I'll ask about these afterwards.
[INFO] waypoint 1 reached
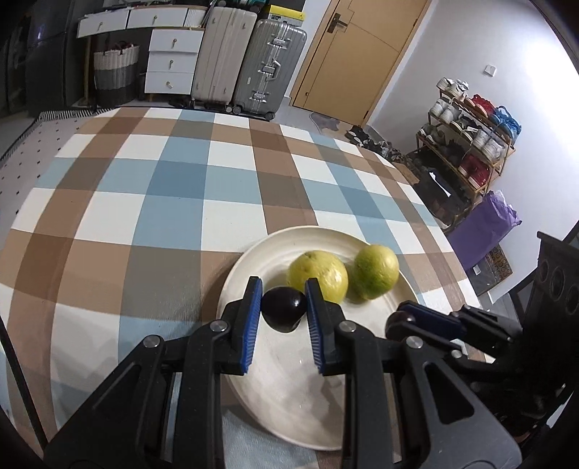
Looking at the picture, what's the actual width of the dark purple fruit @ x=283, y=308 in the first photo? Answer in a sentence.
The real width of the dark purple fruit @ x=283, y=308 in the first photo is roughly 0.024 metres.

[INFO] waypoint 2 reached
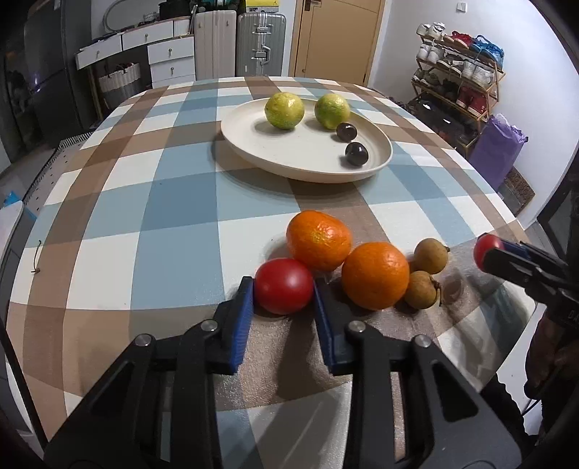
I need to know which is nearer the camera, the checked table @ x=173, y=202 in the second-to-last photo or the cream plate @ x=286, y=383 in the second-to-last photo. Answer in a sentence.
Comparing the checked table @ x=173, y=202 in the second-to-last photo and the cream plate @ x=286, y=383 in the second-to-last photo, the smaller distance from the camera belongs to the cream plate.

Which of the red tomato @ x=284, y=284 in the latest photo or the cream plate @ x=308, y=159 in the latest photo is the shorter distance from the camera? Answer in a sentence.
Depth-wise, of the red tomato @ x=284, y=284 in the latest photo and the cream plate @ x=308, y=159 in the latest photo, the nearer is the red tomato.

